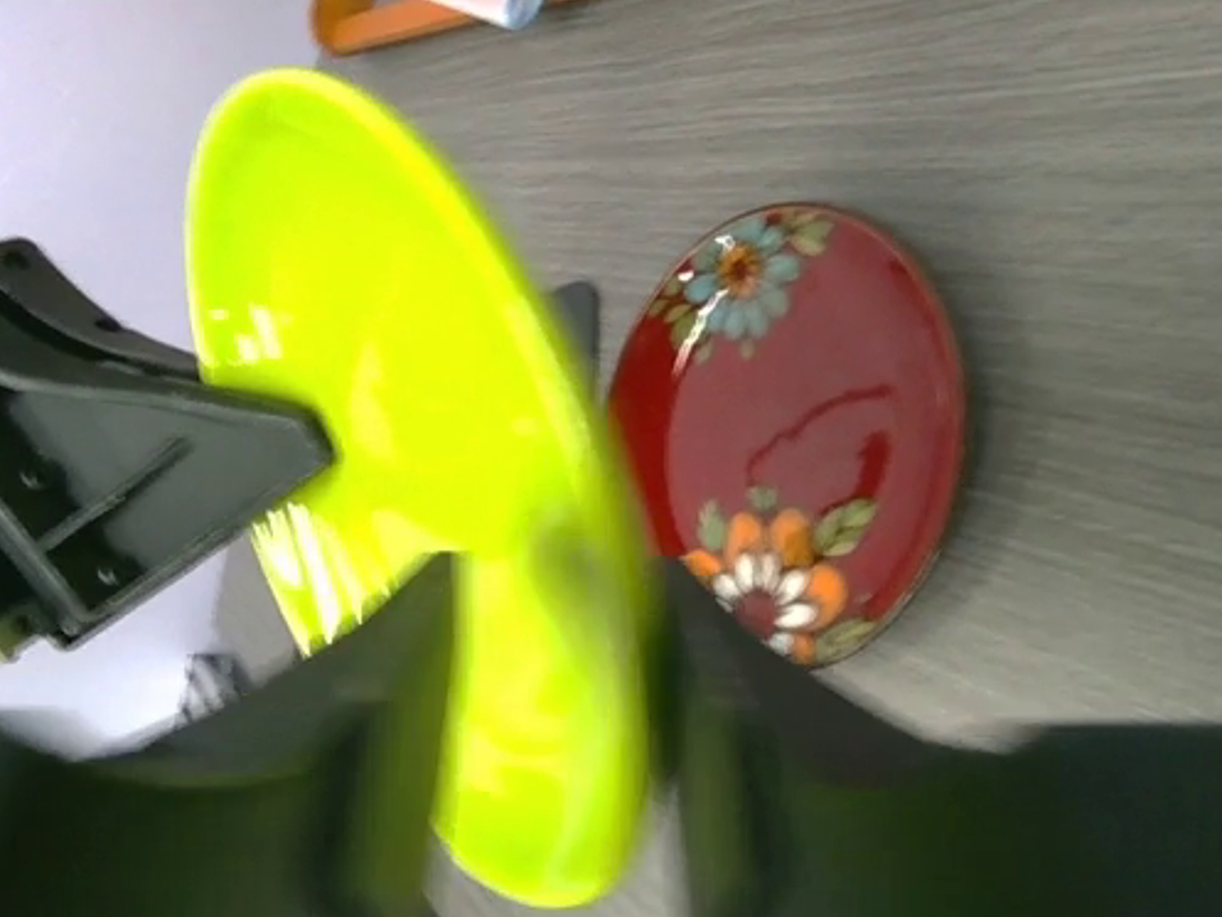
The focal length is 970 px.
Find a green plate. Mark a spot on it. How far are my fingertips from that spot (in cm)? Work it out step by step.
Where the fingertips would meet: pixel (553, 572), depth ≈ 14.9 cm
Green plate: pixel (362, 296), depth ≈ 19.1 cm
Forward = object depth − fingertip depth = 19.1 − 14.9 = 4.2 cm
Right of the fingertips ≈ -3.9 cm
Down from the fingertips ≈ -5.0 cm
Straight-line distance = √(forward² + right² + down²) = √(4.2² + (-3.9)² + (-5.0)²) = 7.6 cm
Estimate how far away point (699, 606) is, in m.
0.12
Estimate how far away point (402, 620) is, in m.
0.11
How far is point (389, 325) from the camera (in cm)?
19.0
